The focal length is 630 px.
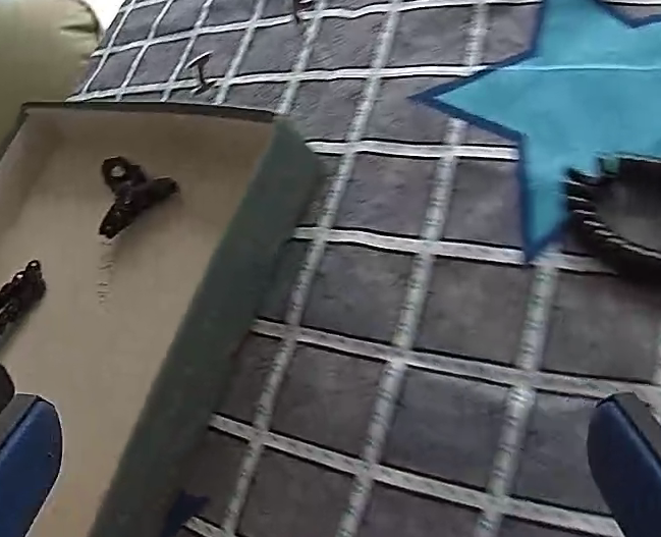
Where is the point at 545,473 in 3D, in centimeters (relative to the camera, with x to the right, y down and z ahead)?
(6.2, 6.0, 16.7)

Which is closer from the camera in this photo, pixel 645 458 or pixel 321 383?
pixel 645 458

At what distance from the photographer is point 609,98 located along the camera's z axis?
20.4 centimetres

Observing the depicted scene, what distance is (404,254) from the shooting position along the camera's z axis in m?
0.218

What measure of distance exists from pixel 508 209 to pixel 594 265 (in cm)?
3.7

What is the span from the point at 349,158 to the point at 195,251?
0.075 metres

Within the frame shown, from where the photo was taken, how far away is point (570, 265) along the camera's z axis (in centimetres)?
18.9

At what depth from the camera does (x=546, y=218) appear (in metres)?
0.198

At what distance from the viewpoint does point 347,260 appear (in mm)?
227

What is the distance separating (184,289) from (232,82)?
4.47 inches

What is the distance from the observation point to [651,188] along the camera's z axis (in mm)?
184

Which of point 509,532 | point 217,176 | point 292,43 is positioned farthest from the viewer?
point 292,43

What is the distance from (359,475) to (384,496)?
0.011 m

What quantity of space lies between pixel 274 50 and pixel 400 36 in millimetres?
69

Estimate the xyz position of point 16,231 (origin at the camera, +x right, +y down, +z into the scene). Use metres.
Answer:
(-0.183, -0.019, 0.333)

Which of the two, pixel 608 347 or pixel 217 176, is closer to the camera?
pixel 608 347

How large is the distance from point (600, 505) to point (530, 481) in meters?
0.022

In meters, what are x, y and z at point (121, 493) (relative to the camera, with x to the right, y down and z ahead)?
(-0.068, 0.075, 0.191)

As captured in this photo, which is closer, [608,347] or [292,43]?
[608,347]

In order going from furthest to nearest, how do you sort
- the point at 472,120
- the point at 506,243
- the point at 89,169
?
the point at 89,169
the point at 472,120
the point at 506,243

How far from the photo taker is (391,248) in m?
0.221

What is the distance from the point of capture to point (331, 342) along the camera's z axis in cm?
21.7

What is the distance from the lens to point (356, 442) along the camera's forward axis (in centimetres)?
19.7
